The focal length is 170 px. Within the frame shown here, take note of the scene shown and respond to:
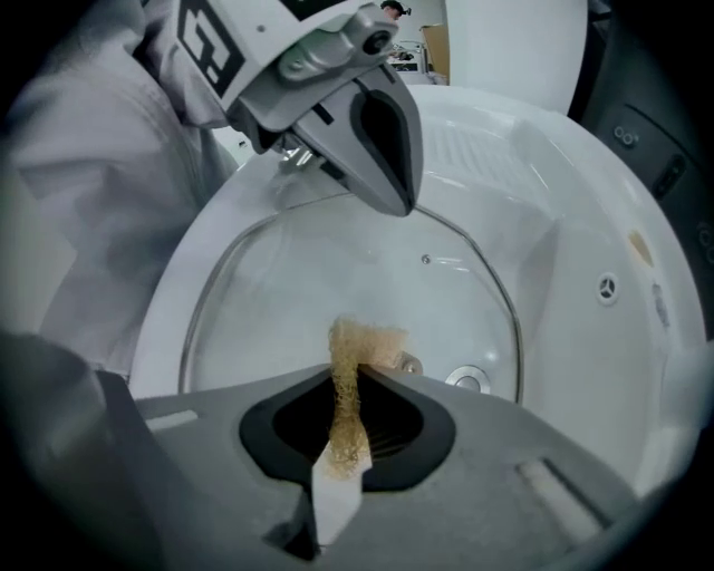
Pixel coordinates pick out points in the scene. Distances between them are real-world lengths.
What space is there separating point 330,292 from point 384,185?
136 mm

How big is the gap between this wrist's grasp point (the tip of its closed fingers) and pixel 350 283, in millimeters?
109

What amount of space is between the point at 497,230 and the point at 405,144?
148 millimetres

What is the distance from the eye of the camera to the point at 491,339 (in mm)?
168

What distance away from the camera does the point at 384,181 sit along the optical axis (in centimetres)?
10.3

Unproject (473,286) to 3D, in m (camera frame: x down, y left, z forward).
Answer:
(0.006, -0.159, 0.196)

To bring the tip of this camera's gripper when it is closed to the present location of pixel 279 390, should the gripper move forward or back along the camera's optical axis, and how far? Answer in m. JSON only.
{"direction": "back", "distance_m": 0.045}

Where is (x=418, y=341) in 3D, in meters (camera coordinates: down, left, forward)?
(0.073, -0.078, 0.190)

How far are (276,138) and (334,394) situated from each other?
0.592ft

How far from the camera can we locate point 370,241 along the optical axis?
0.203 metres

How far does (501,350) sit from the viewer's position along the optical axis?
0.159 metres

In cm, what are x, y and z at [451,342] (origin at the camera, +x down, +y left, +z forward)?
(7.5, -11.8, 18.1)

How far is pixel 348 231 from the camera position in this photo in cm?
20.8

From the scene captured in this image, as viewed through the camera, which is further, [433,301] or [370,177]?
[433,301]

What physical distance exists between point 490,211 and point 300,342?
26.9cm

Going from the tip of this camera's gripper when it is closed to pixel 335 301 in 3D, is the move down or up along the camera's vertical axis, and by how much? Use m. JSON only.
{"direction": "up", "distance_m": 0.028}

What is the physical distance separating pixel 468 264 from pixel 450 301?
0.058 m

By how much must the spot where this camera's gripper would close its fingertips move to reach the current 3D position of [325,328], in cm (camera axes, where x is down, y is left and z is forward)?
(0.4, 2.8, 9.1)

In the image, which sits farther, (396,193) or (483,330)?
(483,330)

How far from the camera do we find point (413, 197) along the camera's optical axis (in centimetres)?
12.1

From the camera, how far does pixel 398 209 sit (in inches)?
4.67

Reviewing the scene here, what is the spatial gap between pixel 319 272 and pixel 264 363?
137 mm

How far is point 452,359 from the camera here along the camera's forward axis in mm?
173

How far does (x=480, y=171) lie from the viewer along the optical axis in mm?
151
